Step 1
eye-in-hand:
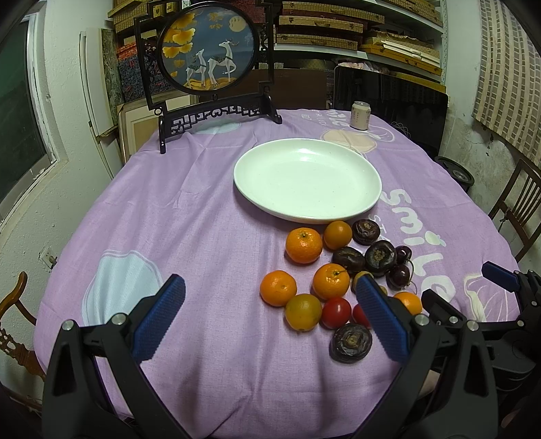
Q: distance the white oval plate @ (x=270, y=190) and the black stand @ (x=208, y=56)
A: 18.0 in.
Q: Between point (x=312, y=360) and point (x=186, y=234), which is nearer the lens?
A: Point (x=312, y=360).
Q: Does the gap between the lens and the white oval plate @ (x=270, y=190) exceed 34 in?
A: No.
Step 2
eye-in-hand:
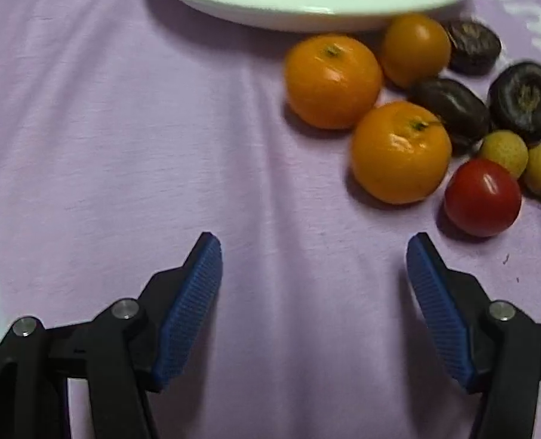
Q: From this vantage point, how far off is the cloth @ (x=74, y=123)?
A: 6.5 in.
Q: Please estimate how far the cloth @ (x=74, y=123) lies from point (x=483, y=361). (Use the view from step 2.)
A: 7.5 in.
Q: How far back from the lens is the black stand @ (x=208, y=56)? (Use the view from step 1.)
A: 17.5 in.
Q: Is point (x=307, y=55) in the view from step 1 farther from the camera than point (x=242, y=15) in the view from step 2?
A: Yes.
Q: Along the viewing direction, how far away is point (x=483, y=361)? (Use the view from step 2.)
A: 2.5 in.
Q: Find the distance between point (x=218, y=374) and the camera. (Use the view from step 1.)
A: 5.9 in.
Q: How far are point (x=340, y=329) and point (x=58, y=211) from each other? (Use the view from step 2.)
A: 4.9 in.
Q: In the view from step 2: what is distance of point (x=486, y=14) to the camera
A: 8.0 in.
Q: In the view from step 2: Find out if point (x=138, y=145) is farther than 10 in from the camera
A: No.
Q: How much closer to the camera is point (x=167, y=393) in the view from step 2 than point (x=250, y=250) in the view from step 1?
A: 6.0 in.
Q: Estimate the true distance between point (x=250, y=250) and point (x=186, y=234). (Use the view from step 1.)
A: 3.8 in.
